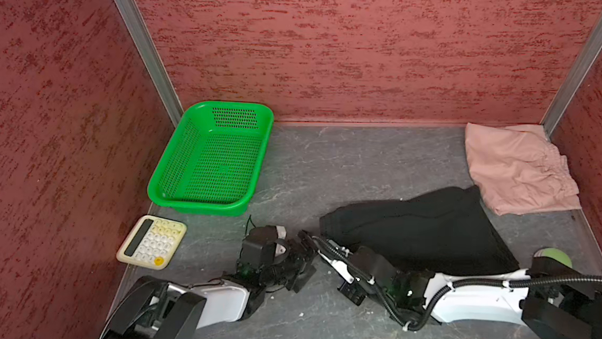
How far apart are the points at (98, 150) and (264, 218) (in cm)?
41.4
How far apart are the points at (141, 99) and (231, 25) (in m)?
0.32
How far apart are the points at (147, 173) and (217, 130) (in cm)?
24.0
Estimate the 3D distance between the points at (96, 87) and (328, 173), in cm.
60.4
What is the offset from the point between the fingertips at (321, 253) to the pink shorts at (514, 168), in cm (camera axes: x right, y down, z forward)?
53.5, -19.8, 18.2
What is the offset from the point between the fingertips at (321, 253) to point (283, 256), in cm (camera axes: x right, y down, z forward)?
-7.4, -1.7, -9.7
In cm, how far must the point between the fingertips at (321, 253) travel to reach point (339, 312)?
13.7
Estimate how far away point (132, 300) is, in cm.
47.5
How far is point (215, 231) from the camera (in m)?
0.99
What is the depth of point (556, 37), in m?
1.03
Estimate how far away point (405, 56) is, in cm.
106.0
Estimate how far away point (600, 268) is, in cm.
98.1
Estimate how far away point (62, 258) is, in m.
0.75
